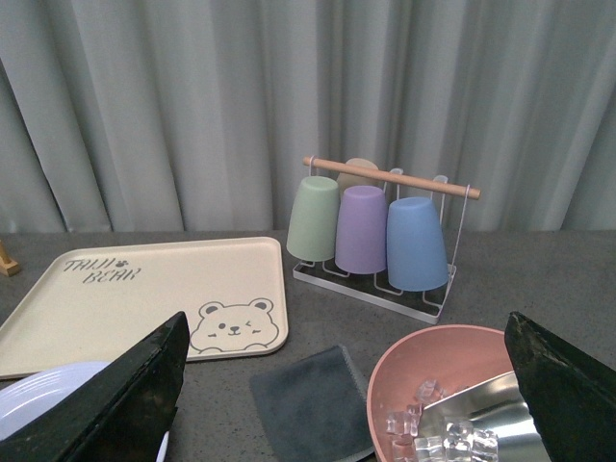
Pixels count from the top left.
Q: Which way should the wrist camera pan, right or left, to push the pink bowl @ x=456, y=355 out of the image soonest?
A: Left
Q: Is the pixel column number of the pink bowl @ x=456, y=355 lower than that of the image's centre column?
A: No
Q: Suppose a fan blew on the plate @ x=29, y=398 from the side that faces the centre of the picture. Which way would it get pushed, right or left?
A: Left
